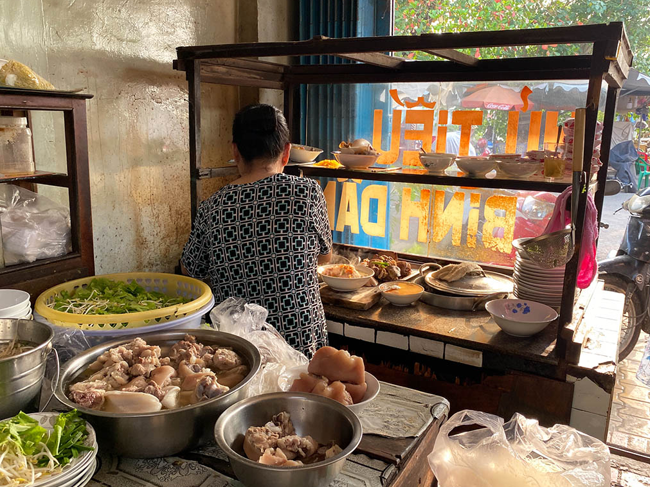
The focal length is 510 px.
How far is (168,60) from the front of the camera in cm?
338

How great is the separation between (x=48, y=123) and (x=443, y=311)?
7.73ft

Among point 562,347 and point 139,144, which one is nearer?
point 562,347

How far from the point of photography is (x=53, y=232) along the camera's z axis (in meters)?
2.15

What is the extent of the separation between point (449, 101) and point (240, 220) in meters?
2.22

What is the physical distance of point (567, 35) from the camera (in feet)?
6.39

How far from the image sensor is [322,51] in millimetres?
2447

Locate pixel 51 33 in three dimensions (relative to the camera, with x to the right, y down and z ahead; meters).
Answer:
(-1.42, -1.10, 2.66)

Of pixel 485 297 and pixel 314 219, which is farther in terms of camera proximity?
pixel 485 297

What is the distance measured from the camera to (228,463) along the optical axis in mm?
1220

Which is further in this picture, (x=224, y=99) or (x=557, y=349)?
(x=224, y=99)

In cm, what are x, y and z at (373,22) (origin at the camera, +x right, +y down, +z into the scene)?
(37, -170, 392)

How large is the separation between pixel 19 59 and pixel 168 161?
1118 mm

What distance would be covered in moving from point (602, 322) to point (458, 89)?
1.86m

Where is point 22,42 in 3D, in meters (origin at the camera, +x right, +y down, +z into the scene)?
(-1.49, -0.99, 2.52)

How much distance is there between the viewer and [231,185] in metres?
2.21

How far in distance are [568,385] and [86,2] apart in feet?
10.3

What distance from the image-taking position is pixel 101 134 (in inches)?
118

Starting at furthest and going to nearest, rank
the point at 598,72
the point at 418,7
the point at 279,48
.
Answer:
the point at 418,7, the point at 279,48, the point at 598,72

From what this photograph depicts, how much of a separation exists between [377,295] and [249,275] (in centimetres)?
103

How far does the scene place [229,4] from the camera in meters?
3.84

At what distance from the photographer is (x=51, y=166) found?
8.97 ft

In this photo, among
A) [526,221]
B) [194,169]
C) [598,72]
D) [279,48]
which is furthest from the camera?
[526,221]
